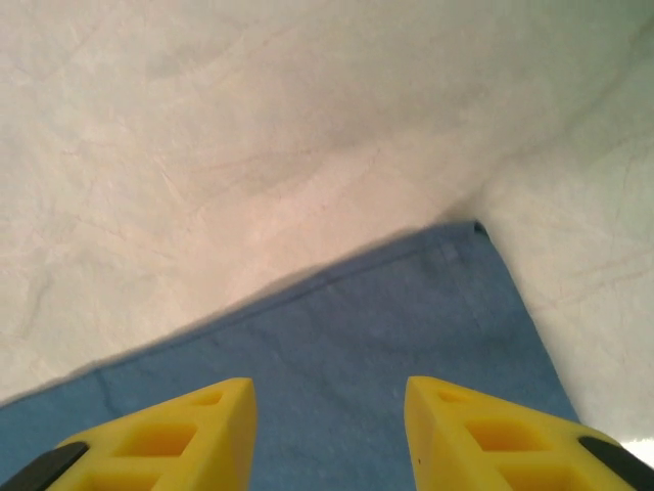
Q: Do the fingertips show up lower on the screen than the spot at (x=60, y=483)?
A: No.
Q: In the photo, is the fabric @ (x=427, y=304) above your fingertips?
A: Yes.
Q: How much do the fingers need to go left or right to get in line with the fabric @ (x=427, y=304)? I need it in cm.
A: 3.9 cm right to line up with the fabric @ (x=427, y=304).
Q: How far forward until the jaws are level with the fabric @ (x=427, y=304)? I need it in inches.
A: Close to 2.5 in.
